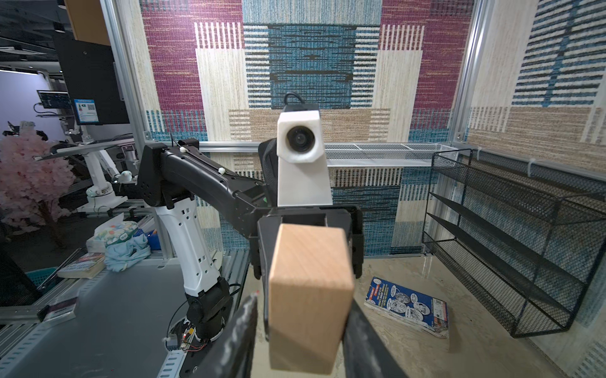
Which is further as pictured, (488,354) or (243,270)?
(243,270)

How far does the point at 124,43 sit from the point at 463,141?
1.052m

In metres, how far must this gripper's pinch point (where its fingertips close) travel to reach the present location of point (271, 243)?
0.057

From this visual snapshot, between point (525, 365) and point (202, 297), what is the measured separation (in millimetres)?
715

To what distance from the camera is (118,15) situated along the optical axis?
1.855ft

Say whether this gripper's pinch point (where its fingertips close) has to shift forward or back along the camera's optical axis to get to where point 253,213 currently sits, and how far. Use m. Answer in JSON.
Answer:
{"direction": "forward", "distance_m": 0.101}

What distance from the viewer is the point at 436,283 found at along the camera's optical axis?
67.6cm

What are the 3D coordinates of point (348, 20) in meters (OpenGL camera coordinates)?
(0.140, 0.445, -0.610)

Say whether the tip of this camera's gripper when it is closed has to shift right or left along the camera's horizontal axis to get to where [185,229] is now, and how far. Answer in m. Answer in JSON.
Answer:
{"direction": "left", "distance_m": 0.233}

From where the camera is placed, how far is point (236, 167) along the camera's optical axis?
0.722 meters

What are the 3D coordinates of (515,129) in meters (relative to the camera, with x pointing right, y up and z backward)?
(0.553, 0.135, -0.545)

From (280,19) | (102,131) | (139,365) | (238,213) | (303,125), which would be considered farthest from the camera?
(102,131)

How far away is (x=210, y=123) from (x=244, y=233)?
493 millimetres

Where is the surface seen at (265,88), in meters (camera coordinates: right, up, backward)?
(-0.105, 0.280, -0.655)

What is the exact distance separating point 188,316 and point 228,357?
524 millimetres

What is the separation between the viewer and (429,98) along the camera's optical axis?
2.279 feet

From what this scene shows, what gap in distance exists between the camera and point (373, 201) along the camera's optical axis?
0.805m

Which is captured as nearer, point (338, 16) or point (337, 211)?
point (337, 211)

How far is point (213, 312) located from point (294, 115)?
496 mm

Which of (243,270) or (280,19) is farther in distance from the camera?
(243,270)

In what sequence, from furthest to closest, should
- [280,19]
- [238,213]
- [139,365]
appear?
[280,19] → [139,365] → [238,213]

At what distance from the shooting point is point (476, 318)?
56.5cm

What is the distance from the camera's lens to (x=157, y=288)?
2.192ft

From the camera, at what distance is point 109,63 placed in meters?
0.693

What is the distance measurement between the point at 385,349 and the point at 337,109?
68.9 cm

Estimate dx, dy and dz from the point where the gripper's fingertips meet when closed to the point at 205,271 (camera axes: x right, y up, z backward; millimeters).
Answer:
(-208, -126, -378)

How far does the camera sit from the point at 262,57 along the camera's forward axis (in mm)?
627
